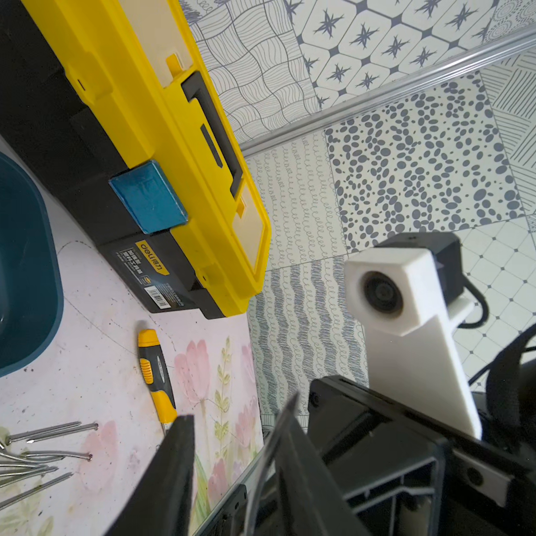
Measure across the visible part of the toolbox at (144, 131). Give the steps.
Physical size ≈ 21.6 cm
Edges: (61, 202), (209, 78)
Size in pixels = √((209 − 61)² + (202 − 78)²) = 193 px
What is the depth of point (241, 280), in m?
0.36
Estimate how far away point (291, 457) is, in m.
0.08
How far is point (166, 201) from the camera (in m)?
0.29
